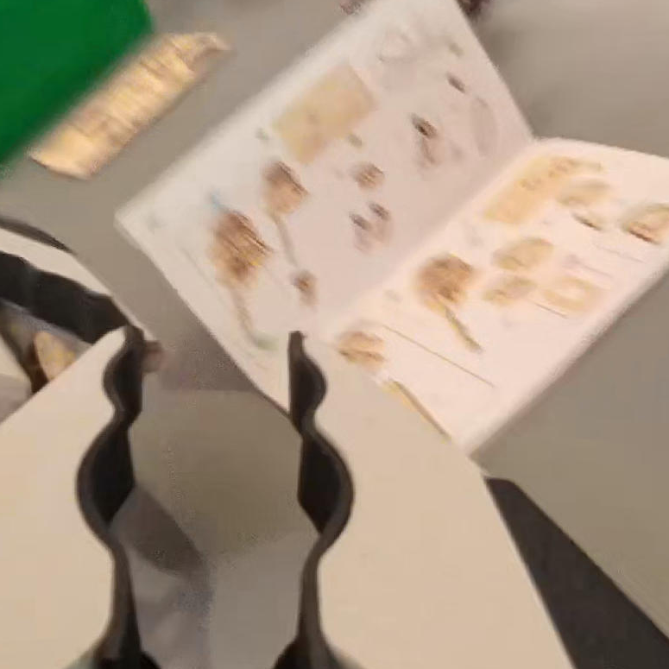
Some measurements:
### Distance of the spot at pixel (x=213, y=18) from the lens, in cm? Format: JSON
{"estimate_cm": 64.0}

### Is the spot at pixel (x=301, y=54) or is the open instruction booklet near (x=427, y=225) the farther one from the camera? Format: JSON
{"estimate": "spot at pixel (x=301, y=54)"}

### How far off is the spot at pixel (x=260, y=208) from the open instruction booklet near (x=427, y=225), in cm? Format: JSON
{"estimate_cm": 7.5}

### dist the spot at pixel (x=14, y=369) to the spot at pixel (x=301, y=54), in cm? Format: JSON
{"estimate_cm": 41.3}

